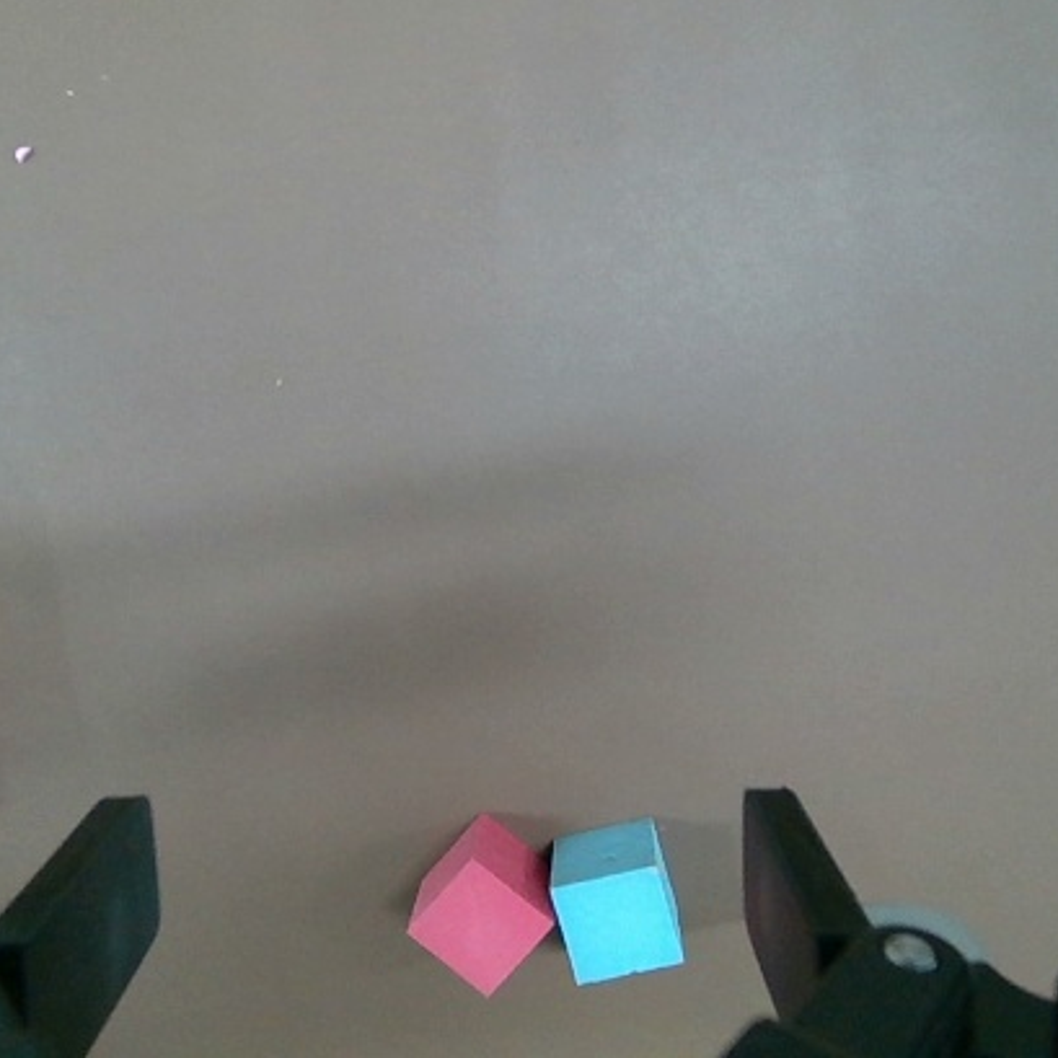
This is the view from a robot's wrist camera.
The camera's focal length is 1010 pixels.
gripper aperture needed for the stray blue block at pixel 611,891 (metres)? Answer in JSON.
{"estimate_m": 0.064}
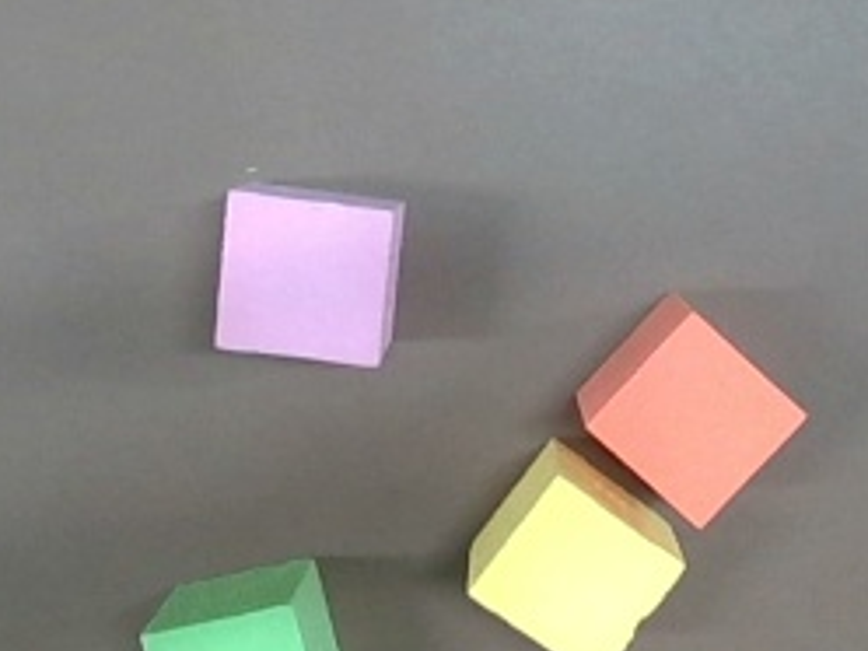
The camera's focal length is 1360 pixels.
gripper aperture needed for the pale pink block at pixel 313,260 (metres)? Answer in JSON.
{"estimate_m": 0.064}
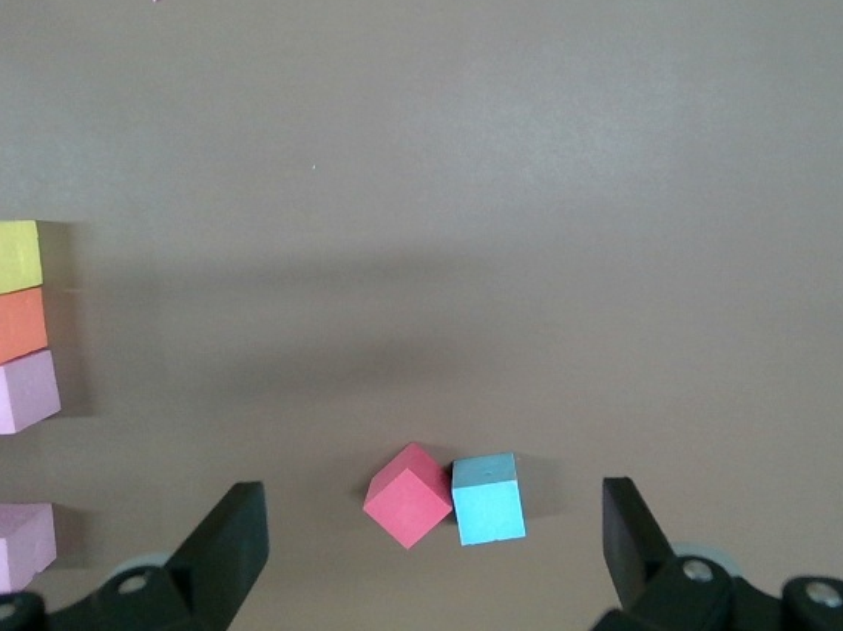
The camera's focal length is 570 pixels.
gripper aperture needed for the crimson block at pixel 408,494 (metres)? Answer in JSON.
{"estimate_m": 0.076}
